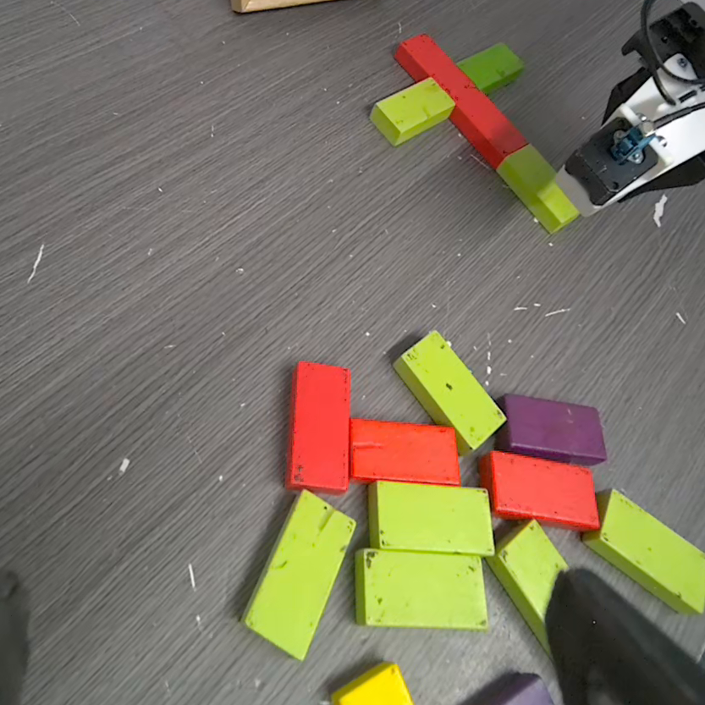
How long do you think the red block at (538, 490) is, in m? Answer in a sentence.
The physical length of the red block at (538, 490) comes to roughly 0.063 meters.
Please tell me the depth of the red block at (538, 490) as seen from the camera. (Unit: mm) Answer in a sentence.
In camera coordinates, the red block at (538, 490) has a depth of 292 millimeters.
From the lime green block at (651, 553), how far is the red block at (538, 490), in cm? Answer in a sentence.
The Euclidean distance from the lime green block at (651, 553) to the red block at (538, 490) measures 6.4 centimeters.
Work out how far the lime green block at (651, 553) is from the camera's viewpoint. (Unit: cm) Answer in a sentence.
Relative to the camera, the lime green block at (651, 553) sits at a depth of 29.0 centimeters.
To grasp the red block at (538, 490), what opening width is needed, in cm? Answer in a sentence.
The breadth of the red block at (538, 490) is about 3.0 centimeters.
